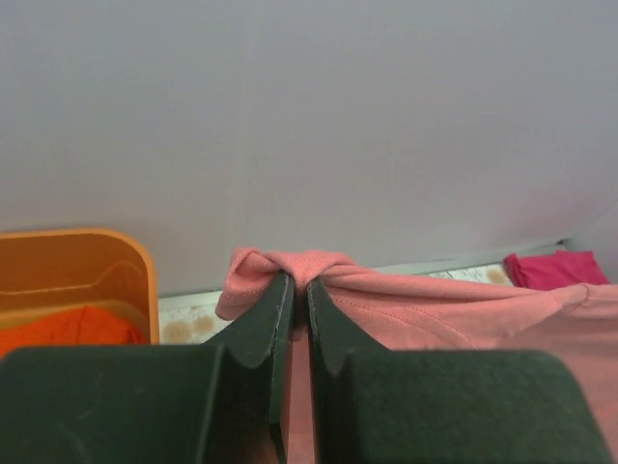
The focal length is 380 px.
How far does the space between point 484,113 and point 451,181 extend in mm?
120

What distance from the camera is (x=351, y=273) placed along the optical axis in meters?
0.148

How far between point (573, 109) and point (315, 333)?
595 millimetres

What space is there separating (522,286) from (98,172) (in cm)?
75.8

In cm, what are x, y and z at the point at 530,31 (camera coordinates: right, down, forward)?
(24.4, -21.7, 39.7)

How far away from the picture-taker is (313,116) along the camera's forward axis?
0.408 m

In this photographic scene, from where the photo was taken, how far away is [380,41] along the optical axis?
0.360 m

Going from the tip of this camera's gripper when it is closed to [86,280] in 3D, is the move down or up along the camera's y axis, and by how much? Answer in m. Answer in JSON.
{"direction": "down", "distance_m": 0.043}

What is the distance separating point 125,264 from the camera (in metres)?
0.482

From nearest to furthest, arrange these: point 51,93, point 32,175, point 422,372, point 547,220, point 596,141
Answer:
point 422,372, point 51,93, point 32,175, point 596,141, point 547,220

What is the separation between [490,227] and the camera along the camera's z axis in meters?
0.725

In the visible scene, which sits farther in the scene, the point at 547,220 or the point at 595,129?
the point at 547,220

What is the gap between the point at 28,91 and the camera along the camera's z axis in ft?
1.016

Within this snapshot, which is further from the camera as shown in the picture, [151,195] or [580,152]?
[580,152]

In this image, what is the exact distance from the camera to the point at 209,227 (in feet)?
1.664

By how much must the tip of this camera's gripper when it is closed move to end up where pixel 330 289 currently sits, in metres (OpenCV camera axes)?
(0.013, 0.003, 0.001)

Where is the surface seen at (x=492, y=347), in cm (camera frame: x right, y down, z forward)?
(9.1, 5.3, 17.8)

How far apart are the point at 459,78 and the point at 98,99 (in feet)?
1.215

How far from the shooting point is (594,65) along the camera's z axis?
460 mm

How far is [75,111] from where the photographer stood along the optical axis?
334mm

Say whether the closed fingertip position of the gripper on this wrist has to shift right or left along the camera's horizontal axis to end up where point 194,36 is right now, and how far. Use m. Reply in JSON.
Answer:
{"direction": "left", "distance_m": 0.087}

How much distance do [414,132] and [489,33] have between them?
0.419ft

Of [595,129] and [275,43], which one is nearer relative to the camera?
[275,43]

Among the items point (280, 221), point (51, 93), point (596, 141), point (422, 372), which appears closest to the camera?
point (422, 372)

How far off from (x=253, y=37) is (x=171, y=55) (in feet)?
0.235

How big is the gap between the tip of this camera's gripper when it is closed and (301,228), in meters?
0.413

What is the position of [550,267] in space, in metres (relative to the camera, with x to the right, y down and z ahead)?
(0.511, 0.065, 0.767)
